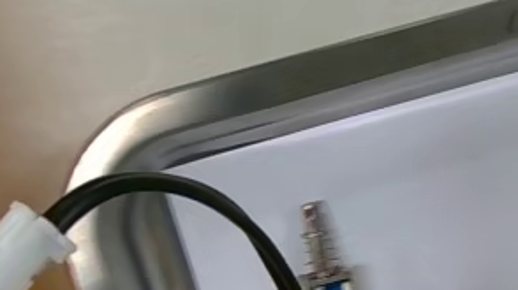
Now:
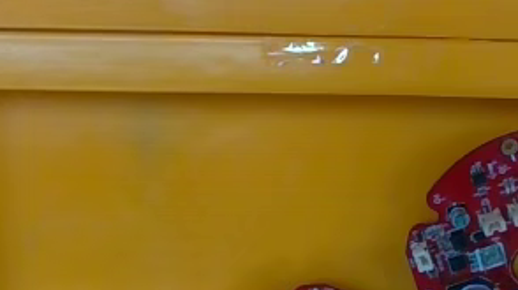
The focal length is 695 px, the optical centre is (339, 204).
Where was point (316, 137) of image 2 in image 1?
out of view
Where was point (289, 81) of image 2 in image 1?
out of view
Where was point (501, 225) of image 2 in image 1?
out of view
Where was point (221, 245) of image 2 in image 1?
out of view
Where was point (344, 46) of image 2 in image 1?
out of view
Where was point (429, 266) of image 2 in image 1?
out of view
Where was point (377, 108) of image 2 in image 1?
out of view
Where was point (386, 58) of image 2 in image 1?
out of view
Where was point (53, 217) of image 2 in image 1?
out of view
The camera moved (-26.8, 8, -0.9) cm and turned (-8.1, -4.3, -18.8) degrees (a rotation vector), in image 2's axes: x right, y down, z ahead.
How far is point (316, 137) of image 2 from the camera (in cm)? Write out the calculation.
Match in image 1: out of view, so can't triangulate
Estimated depth ≈ 25.4 cm
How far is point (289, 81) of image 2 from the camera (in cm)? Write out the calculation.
Match in image 1: out of view, so can't triangulate
Estimated depth ≈ 18.4 cm
